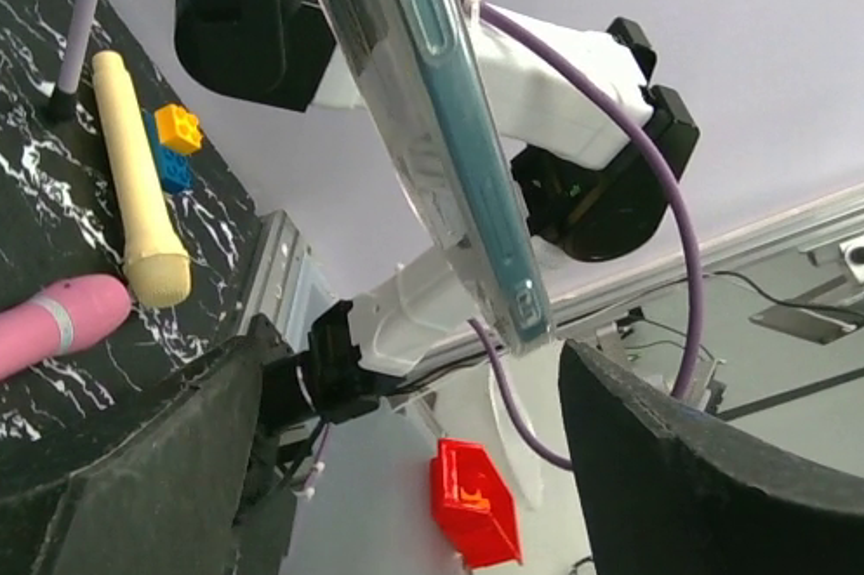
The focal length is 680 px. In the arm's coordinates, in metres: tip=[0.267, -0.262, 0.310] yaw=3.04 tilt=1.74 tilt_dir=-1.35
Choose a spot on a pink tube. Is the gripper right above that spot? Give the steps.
Pink tube: pixel (68, 317)
Spot straight below the gripper: left of the image
Error right in the image ≈ 0.022 m
Error up in the image ≈ 0.219 m
Image right, in the arm's axes = (cos(yaw), sin(yaw)) = (cos(3.04), sin(3.04)) = (-0.995, 0.101)
Image up, in the arm's axes = (-sin(yaw), cos(yaw)) = (-0.101, -0.995)
Move = error right × image right + error up × image up = 0.022 × (-0.995, 0.101) + 0.219 × (-0.101, -0.995) = (-0.044, -0.216) m
Target = tip + move = (0.267, -0.262) + (-0.044, -0.216) = (0.223, -0.478) m
Distance to move = √((-0.044)² + (-0.216)²) = 0.220 m
Lined up (within 0.02 m)? 0.220 ≥ 0.02, so no
